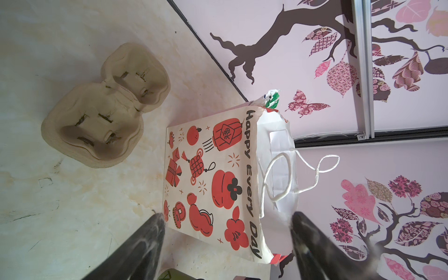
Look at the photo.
The estimate for the length of the pulp carrier at (104, 108) is 21.6 centimeters.
Looking through the camera, the pulp carrier at (104, 108) is about 26.1 centimeters away.
